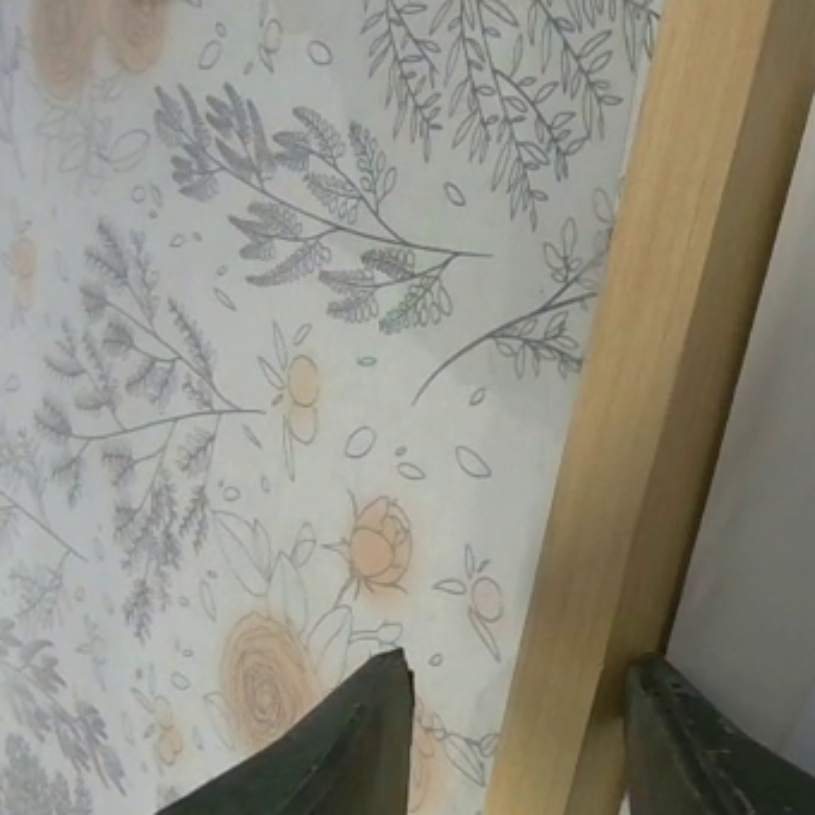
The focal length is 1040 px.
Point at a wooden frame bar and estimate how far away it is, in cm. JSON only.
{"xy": [753, 10], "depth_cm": 11.8}
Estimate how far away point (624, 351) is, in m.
0.133
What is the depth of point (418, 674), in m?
0.193
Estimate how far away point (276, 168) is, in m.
0.206
